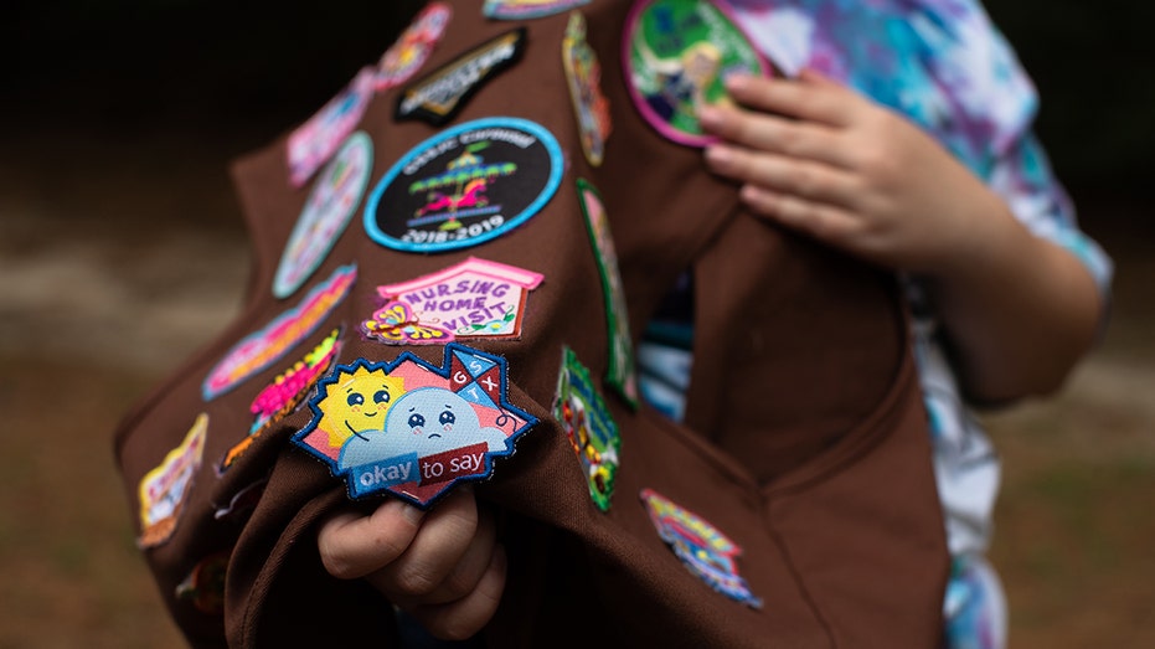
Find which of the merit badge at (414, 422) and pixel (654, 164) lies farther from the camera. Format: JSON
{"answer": "pixel (654, 164)"}
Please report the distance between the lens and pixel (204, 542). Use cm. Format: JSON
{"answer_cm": 63.6}
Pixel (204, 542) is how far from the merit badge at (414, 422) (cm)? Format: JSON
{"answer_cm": 11.4}
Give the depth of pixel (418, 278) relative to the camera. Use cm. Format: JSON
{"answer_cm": 62.5}
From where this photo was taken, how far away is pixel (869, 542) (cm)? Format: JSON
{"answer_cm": 73.0}
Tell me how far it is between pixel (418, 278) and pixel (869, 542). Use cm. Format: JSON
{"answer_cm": 22.1}
